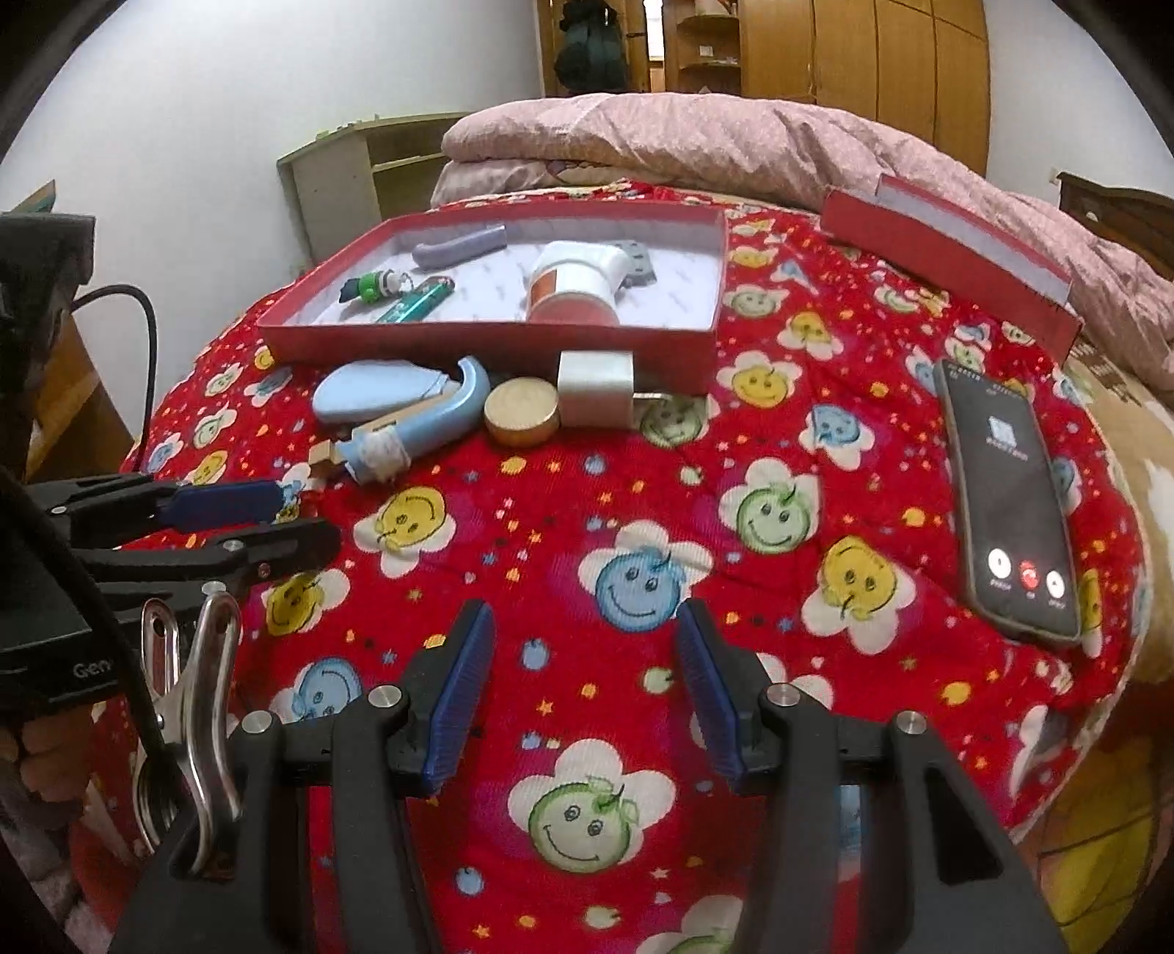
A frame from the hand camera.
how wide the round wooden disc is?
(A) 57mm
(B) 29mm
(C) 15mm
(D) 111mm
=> B
